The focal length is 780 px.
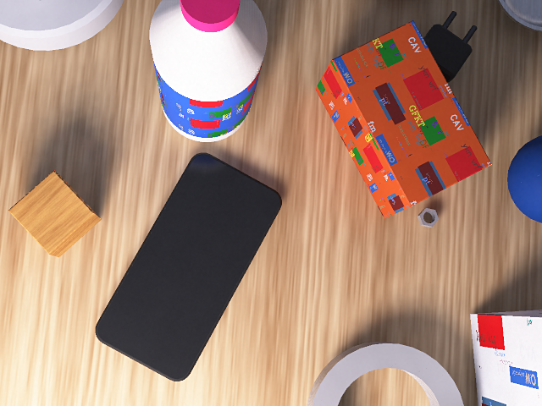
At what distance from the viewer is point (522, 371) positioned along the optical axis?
0.489 meters

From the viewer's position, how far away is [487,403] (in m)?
0.552

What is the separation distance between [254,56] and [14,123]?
0.723 ft

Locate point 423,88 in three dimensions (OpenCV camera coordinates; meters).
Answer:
(0.102, -0.077, 0.520)

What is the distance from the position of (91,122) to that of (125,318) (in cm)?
14.6

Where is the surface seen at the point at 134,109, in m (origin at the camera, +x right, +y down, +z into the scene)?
(-0.101, -0.069, 0.575)

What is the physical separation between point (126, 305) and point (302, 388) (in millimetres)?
140

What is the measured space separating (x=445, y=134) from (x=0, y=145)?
31.6cm

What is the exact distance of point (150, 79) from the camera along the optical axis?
0.579 m

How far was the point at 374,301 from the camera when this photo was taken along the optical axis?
22.59 inches

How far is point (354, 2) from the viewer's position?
60.1 cm

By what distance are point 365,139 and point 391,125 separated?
24mm

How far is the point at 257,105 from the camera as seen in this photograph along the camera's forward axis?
584 millimetres

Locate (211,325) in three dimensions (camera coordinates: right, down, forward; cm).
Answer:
(-4.2, 8.7, 55.3)

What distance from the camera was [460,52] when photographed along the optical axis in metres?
0.582

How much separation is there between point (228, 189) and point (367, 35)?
0.163 m

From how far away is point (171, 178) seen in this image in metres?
0.571

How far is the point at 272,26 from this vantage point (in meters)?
0.593
